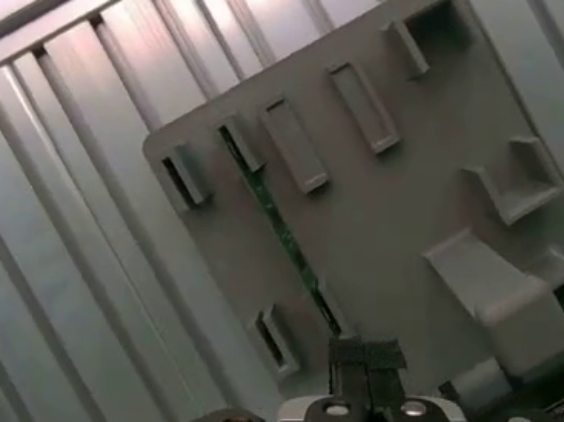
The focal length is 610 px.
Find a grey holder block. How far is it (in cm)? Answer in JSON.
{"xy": [523, 319], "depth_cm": 22.6}
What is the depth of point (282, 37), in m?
0.367
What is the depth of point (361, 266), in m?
0.364
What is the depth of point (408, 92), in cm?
36.1
